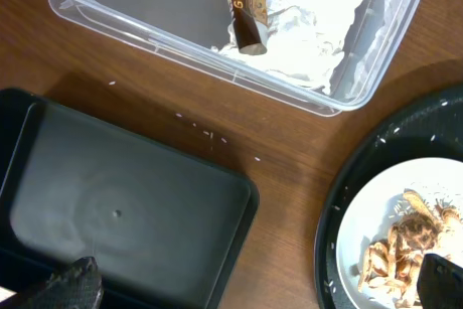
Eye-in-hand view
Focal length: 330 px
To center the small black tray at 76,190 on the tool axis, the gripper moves 19.8 centimeters left and 11.3 centimeters down.
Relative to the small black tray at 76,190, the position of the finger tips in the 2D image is lower.
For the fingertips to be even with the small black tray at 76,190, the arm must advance 22.5 centimeters.
